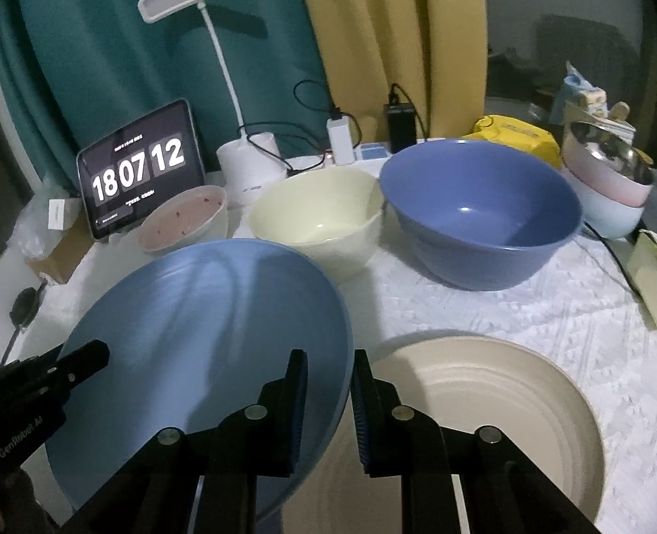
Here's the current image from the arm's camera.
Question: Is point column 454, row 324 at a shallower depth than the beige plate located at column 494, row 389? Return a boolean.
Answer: false

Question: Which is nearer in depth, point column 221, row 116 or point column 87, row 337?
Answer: point column 87, row 337

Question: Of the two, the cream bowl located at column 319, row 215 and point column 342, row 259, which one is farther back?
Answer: the cream bowl located at column 319, row 215

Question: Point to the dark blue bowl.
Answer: column 480, row 210

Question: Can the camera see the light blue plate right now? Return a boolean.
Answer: true

